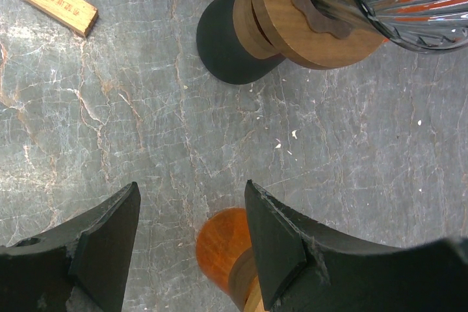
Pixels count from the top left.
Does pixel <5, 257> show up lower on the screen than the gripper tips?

yes

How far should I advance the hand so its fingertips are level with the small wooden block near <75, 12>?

16.7 centimetres

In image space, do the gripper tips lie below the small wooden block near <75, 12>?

yes

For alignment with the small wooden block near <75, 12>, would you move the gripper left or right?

left

